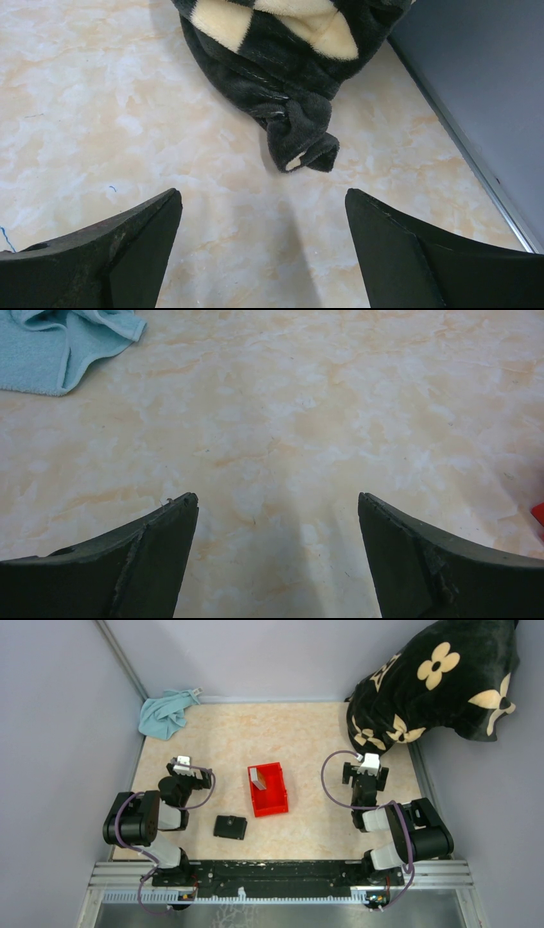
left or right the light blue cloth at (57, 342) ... left
